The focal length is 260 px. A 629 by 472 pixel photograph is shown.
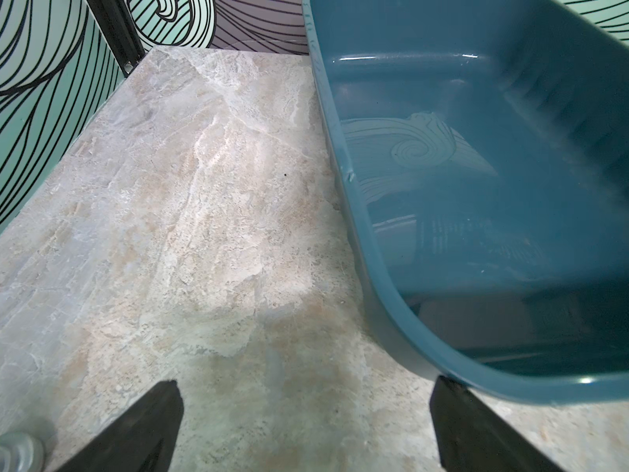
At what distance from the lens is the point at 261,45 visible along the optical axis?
38.3 centimetres

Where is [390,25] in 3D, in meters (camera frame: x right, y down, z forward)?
(0.081, -0.212, 0.289)

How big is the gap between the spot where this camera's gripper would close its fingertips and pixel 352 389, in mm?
63

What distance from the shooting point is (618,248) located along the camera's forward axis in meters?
0.194

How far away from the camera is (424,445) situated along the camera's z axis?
0.134 meters

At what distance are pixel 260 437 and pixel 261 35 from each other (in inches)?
17.18

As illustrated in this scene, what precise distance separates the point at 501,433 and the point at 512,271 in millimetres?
147

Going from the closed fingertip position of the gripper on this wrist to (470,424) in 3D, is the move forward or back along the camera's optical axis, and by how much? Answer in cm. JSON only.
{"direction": "back", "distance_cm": 2.0}

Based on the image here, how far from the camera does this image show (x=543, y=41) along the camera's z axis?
26.4 centimetres

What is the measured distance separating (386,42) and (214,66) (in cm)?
20.3

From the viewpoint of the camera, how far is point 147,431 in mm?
73

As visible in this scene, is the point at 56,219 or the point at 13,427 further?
the point at 56,219

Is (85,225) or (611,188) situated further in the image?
(611,188)

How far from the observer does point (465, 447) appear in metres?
0.078

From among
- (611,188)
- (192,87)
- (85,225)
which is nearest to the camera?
(85,225)

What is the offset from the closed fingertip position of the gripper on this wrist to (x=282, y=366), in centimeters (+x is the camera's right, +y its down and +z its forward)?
(-1.6, 1.8, 5.5)

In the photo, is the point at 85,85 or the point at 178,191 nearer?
the point at 178,191

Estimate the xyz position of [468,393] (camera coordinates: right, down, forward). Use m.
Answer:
(0.047, 0.045, 0.083)

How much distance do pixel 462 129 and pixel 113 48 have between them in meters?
0.443

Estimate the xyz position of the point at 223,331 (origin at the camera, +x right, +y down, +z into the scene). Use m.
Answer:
(-0.056, 0.054, 0.158)

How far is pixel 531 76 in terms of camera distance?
0.913 ft

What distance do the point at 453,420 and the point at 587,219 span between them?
0.216 meters

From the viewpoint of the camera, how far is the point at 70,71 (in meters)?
0.298

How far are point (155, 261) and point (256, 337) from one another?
0.089 metres

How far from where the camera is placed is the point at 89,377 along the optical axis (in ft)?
0.463

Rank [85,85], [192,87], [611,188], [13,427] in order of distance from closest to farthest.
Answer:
1. [13,427]
2. [611,188]
3. [192,87]
4. [85,85]

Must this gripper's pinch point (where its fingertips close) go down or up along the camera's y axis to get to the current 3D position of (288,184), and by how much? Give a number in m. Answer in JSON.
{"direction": "up", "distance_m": 0.092}
